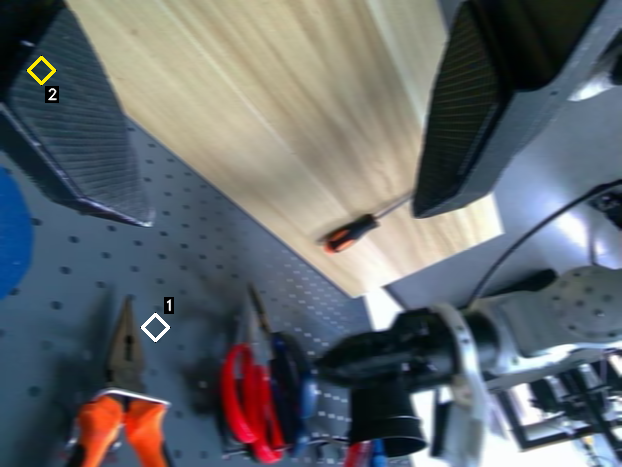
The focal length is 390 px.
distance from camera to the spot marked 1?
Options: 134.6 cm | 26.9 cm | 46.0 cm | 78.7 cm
26.9 cm
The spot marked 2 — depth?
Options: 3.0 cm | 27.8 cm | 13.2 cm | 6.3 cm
6.3 cm
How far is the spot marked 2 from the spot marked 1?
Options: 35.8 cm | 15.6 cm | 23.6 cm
23.6 cm
